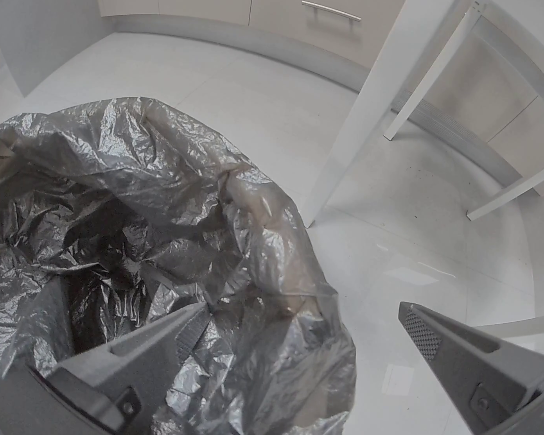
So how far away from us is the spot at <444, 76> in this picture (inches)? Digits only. 13.3
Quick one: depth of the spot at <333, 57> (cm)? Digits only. 46.9
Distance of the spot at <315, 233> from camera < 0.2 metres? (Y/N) N
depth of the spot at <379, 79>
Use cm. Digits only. 11.1
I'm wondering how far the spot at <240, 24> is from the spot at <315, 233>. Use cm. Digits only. 66.6
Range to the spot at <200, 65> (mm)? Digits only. 515
